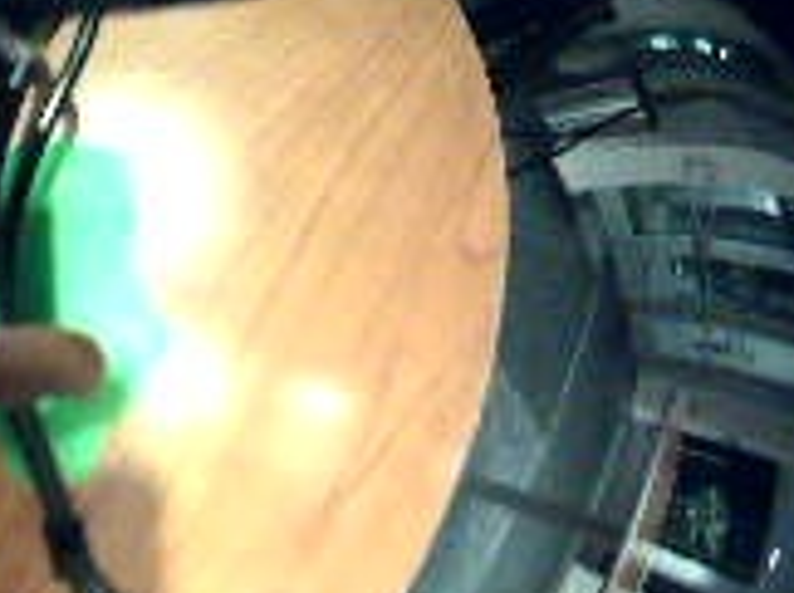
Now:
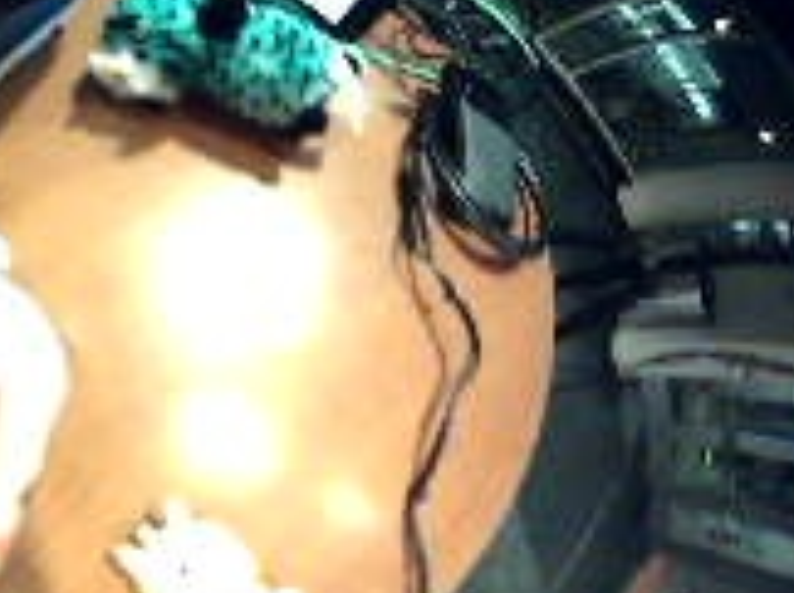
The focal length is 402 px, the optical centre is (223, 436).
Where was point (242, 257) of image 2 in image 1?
out of view
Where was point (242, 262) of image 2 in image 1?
out of view
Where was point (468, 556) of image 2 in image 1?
[375, 591]
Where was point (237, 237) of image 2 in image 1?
out of view
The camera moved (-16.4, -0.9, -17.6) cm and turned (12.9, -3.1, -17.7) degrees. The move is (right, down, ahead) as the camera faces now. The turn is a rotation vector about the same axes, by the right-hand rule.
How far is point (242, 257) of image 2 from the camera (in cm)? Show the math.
Match in image 1: out of view, so can't triangulate
Depth ≈ 21.7 cm
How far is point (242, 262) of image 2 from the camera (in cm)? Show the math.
Match in image 1: out of view, so can't triangulate
Depth ≈ 21.7 cm
